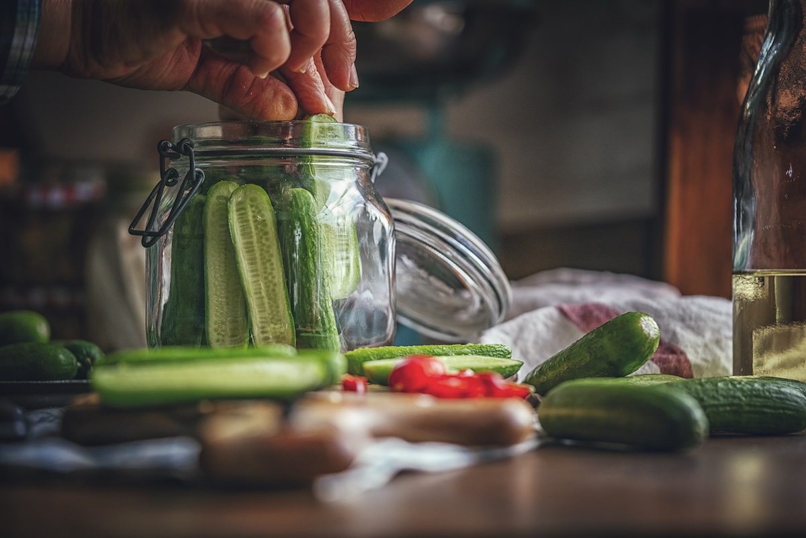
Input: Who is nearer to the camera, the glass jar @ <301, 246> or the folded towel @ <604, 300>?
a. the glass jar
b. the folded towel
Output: a.
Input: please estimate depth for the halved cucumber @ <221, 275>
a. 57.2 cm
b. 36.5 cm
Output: a.
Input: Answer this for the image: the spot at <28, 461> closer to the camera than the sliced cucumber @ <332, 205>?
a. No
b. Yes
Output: b.
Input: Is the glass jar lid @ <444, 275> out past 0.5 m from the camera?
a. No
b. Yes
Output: b.
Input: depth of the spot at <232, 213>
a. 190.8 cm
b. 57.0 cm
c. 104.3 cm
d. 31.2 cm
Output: b.
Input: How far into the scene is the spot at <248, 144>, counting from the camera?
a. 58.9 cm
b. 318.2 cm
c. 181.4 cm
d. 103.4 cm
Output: a.
